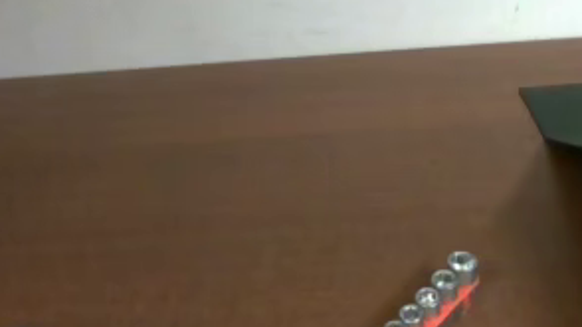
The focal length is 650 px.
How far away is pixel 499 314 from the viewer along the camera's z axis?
0.324 m

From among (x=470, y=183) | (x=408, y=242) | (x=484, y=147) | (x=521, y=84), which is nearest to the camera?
(x=408, y=242)

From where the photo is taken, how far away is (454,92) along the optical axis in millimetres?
533

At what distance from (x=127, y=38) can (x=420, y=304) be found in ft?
1.443

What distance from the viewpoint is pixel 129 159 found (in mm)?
507

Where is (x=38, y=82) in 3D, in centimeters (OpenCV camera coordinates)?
(-24.6, -8.0, 65.7)

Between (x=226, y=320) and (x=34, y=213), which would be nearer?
(x=226, y=320)

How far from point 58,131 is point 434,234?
1.109 feet

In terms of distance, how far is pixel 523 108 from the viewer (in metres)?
0.495

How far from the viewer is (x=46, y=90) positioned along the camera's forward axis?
0.640 meters

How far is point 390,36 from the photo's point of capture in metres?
0.612

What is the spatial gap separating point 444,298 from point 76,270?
22.2 cm

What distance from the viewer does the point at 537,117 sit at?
18.68 inches

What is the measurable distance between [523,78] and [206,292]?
332 millimetres

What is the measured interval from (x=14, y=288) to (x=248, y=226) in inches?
5.49

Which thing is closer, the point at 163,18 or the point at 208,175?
the point at 208,175

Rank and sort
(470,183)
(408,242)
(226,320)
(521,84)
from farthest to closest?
1. (521,84)
2. (470,183)
3. (408,242)
4. (226,320)

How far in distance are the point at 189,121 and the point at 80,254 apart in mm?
167

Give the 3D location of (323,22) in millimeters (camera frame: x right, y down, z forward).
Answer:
(32, -135, 611)

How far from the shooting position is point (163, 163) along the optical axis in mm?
495

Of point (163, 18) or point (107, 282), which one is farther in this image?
point (163, 18)

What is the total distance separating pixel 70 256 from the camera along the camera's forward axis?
0.416m

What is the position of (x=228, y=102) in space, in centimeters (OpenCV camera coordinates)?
(-5.3, -5.4, 56.8)
